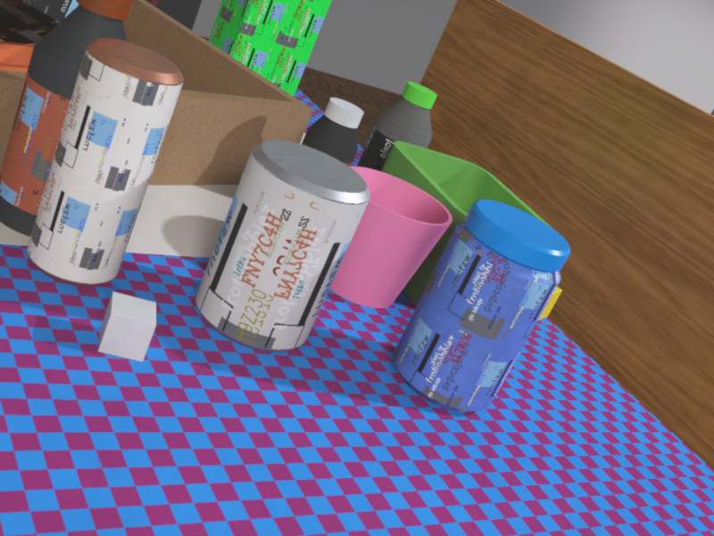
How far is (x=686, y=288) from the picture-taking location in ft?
3.13

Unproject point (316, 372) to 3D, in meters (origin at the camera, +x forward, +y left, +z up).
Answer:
(0.532, 0.025, -0.063)

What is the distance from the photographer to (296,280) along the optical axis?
505 mm

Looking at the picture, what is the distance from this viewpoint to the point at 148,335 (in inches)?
18.16

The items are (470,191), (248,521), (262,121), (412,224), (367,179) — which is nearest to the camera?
(248,521)

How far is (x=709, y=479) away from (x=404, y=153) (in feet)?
1.13

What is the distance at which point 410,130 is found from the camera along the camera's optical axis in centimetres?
80.6

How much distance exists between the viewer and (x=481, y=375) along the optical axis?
54.2cm

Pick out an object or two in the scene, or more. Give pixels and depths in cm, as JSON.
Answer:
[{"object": "cup", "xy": [388, 240], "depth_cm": 61.1}, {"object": "jar", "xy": [480, 306], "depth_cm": 52.4}]

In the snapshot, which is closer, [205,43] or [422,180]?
[422,180]

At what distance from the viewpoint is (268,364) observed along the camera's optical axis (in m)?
0.52

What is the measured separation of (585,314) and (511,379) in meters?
0.45

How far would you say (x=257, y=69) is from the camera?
104.7cm

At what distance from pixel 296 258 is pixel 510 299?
12.8 cm

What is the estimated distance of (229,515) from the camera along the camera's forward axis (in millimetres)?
391

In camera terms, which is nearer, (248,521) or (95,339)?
(248,521)

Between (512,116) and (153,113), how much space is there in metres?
0.80

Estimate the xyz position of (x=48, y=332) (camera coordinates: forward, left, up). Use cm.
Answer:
(45.7, 16.0, -3.4)
